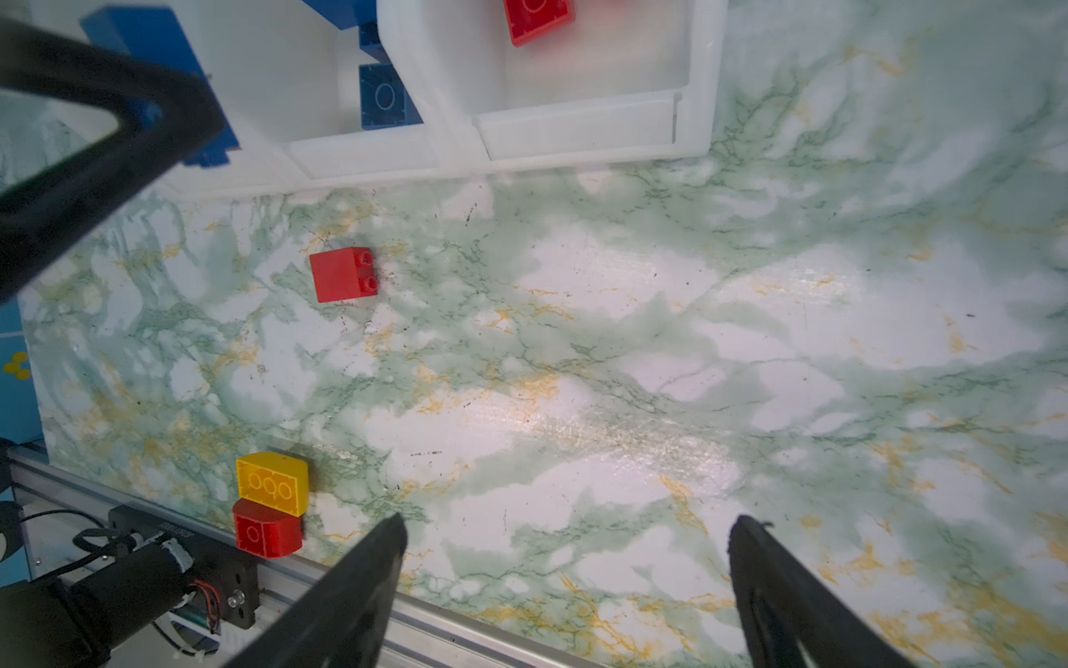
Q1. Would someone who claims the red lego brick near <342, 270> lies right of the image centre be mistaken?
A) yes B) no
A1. A

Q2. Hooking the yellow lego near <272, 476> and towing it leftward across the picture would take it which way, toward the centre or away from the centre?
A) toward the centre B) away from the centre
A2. B

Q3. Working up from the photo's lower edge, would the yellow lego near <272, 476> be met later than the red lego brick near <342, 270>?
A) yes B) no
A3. B

